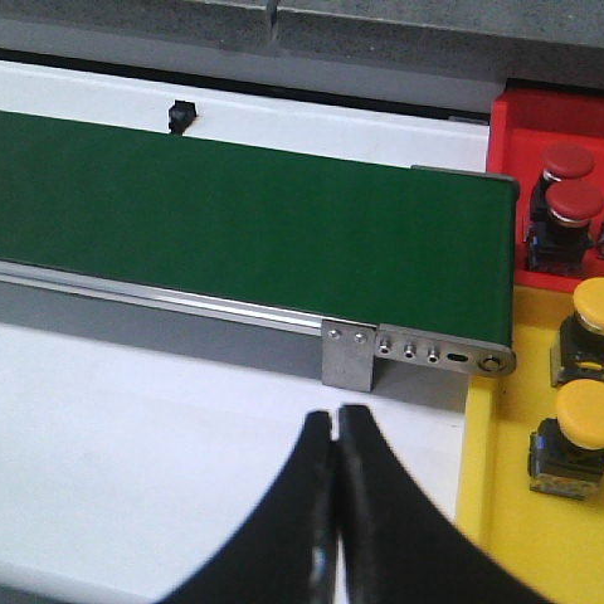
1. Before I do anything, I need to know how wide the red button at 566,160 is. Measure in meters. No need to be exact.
I'd estimate 0.03 meters.
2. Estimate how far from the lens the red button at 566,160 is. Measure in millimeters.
Roughly 449 millimeters.
